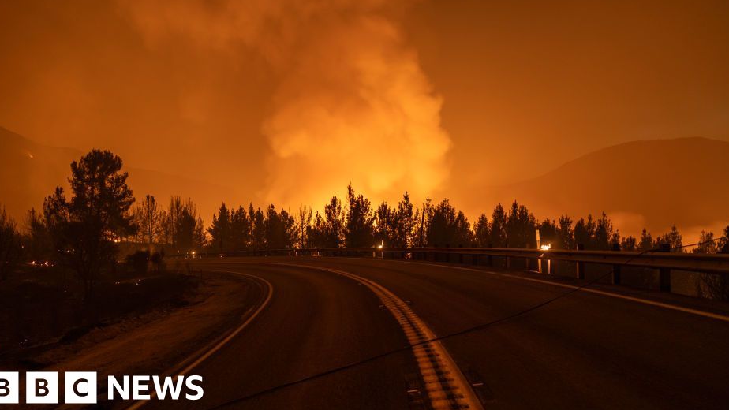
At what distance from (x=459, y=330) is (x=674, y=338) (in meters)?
3.02

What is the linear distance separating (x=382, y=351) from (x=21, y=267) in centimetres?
7817

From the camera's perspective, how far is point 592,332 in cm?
578

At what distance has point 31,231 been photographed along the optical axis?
233 feet

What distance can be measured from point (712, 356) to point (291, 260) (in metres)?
36.1

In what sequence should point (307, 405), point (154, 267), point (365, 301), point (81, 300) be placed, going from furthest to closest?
1. point (154, 267)
2. point (81, 300)
3. point (365, 301)
4. point (307, 405)

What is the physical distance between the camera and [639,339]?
206 inches

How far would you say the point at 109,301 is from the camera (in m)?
31.5

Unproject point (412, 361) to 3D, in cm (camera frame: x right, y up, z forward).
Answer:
(65, -212, 503)

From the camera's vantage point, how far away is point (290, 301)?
1226 centimetres

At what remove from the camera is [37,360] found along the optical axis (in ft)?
28.4

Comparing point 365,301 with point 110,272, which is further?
point 110,272

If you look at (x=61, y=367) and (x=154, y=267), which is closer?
(x=61, y=367)

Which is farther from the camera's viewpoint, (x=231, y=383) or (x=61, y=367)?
(x=61, y=367)

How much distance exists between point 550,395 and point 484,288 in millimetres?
7856

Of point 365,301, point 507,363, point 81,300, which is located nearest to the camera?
point 507,363

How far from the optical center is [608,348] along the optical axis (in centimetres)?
499

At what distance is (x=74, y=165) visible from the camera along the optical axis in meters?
42.6

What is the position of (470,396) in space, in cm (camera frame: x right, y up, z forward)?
(106, -192, 369)

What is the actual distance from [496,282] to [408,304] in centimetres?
424

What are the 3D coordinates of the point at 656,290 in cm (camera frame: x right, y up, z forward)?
(708, -208, 892)

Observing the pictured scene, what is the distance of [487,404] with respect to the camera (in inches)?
138

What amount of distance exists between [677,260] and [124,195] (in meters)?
52.8
